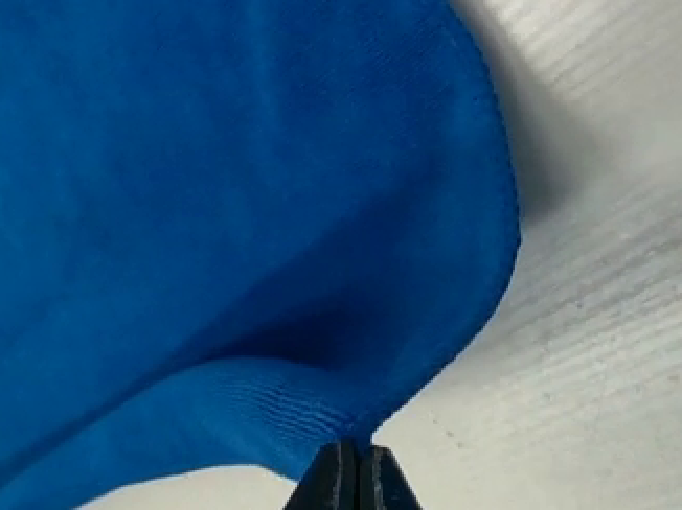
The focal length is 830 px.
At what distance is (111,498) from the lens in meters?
0.41

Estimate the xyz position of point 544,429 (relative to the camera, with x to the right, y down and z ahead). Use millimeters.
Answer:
(55, 47, 218)

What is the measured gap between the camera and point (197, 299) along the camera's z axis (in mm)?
275

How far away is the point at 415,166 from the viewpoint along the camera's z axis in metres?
0.20

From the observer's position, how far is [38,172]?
299mm

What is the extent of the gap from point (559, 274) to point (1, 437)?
1.175ft

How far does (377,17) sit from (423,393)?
0.11 meters

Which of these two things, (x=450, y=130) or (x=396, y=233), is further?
(x=396, y=233)

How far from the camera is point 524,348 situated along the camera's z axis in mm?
210

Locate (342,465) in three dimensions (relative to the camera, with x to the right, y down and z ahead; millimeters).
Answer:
(0, 33, 125)

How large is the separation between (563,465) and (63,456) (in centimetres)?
26.6

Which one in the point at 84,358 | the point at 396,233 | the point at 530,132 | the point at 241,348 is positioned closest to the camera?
the point at 530,132

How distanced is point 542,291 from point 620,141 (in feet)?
0.14

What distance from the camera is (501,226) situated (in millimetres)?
190

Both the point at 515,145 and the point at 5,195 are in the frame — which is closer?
the point at 515,145

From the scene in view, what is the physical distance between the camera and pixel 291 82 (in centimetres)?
20.9

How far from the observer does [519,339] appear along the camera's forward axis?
21.0 cm

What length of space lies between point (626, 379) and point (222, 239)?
124 millimetres

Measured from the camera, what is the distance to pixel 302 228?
22.9 centimetres

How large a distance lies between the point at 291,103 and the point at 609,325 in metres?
0.10

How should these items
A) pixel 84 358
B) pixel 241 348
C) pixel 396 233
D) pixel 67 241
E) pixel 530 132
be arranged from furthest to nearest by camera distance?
pixel 84 358 > pixel 67 241 > pixel 241 348 > pixel 396 233 > pixel 530 132

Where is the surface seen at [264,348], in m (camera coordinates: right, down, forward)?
(-0.024, 0.030, 0.262)

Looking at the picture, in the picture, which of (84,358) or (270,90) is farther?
(84,358)
